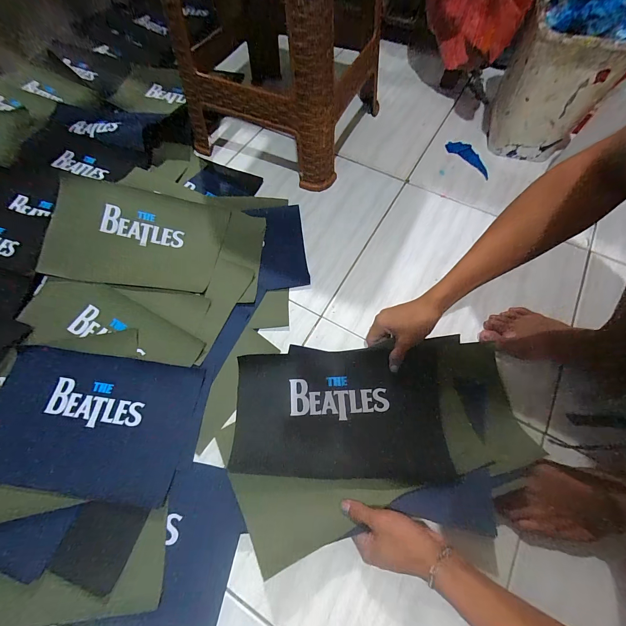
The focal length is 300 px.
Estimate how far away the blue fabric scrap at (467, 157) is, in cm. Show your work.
Endpoints: (444, 145), (488, 176)
Physical size ~ 12.9 cm
Size in pixels = sqrt((488 - 444)**2 + (176 - 145)**2) = 54 px
Depth = focal length * physical size / size in pixels = 300 * 12.9 / 54 = 71.7 cm
